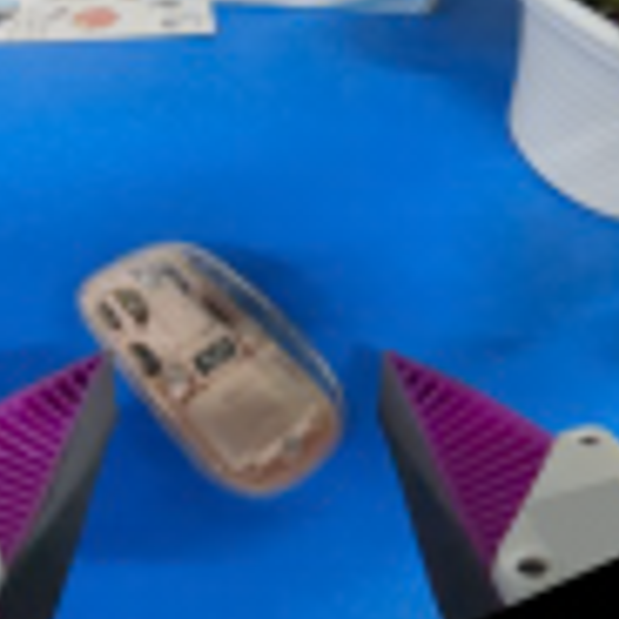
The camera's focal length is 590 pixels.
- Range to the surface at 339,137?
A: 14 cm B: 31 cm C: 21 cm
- B: 31 cm
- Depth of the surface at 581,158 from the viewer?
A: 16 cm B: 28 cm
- B: 28 cm
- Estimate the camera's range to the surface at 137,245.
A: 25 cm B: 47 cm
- A: 25 cm
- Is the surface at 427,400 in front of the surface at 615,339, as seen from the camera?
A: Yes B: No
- A: Yes
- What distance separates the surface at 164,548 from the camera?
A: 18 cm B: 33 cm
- A: 18 cm
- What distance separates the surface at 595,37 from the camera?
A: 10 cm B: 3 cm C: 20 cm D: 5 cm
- C: 20 cm
